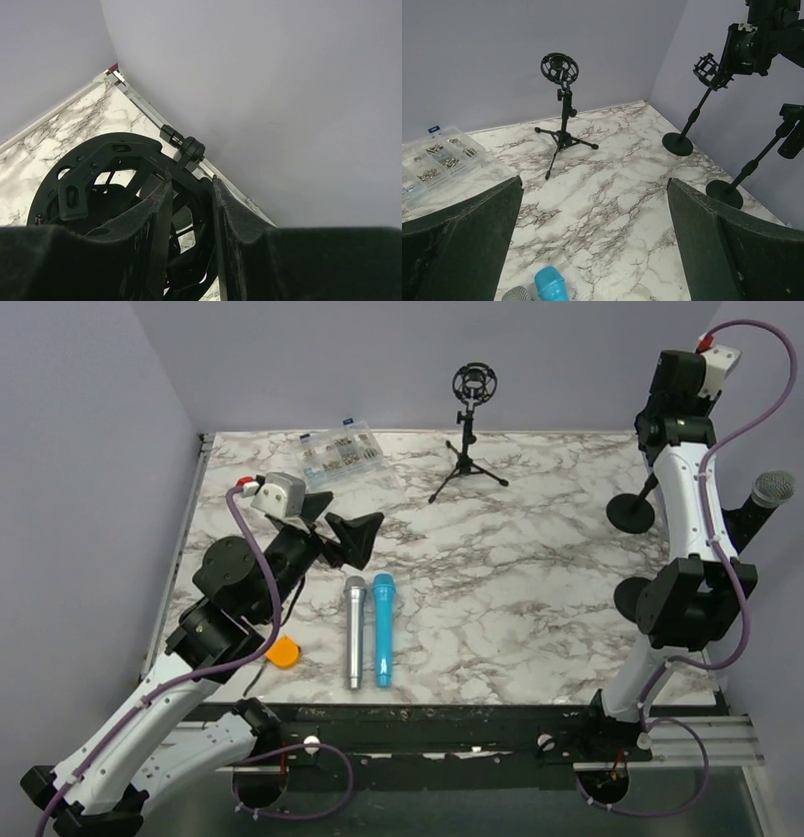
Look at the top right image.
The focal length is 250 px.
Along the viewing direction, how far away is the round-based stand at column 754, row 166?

0.624 m

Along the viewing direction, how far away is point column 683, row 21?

0.849 m

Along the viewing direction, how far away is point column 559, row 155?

0.696 m

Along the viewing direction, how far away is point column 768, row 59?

0.443 m

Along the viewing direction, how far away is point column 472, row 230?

0.095 m

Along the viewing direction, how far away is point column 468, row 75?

0.590 m

